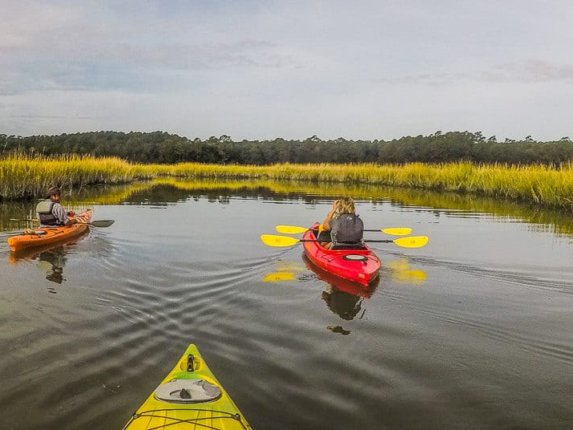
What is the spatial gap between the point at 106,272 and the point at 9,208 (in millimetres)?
9011

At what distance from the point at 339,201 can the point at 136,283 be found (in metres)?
3.40

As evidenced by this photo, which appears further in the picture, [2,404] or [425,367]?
[425,367]

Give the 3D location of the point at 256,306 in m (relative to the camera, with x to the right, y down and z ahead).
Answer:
(-0.34, 1.04, 5.95)

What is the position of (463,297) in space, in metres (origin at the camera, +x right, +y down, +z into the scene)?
(2.18, 1.01, 6.43)

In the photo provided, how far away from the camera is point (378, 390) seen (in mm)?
3841

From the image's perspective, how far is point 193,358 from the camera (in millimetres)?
3616

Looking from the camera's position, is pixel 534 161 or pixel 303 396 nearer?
pixel 303 396

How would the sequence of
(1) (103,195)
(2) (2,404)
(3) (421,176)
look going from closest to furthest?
(2) (2,404) < (1) (103,195) < (3) (421,176)

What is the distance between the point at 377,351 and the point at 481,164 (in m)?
24.6

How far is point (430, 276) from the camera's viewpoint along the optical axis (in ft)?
24.9

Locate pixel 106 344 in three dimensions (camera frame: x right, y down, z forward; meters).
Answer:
(-1.58, 1.14, 4.67)

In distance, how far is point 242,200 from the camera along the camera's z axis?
21022 millimetres

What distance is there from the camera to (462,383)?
4.03m

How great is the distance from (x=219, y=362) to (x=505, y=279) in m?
4.75

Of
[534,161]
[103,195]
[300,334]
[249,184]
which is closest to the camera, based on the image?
[300,334]

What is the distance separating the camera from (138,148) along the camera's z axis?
75.9 m

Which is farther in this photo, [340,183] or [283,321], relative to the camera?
[340,183]

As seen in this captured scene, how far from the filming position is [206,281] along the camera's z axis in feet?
22.6

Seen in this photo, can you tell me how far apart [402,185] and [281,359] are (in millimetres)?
28110

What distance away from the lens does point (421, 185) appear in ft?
96.6

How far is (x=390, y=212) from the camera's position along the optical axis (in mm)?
16191

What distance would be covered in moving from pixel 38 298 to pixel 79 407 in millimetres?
3011
